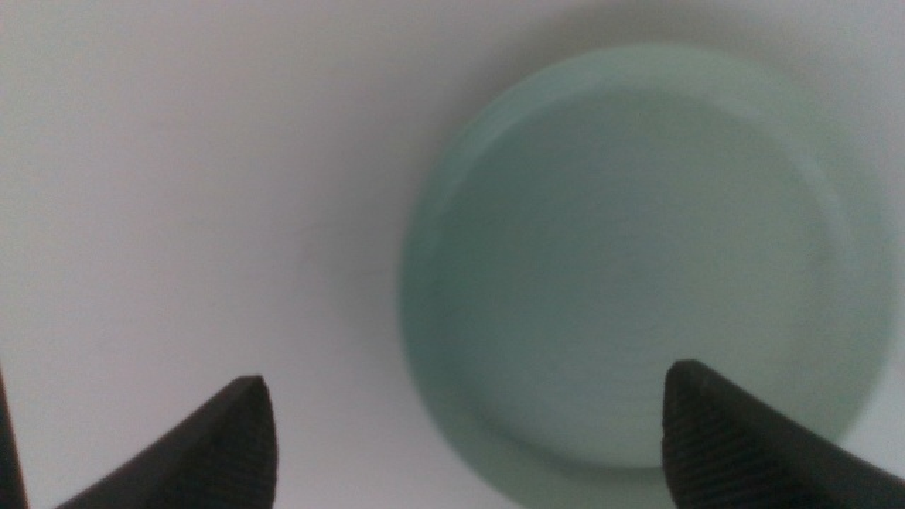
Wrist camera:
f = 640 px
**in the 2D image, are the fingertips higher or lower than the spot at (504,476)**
higher

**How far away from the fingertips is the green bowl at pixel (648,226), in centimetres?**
roughly 14.6 centimeters

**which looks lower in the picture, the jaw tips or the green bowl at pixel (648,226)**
the jaw tips

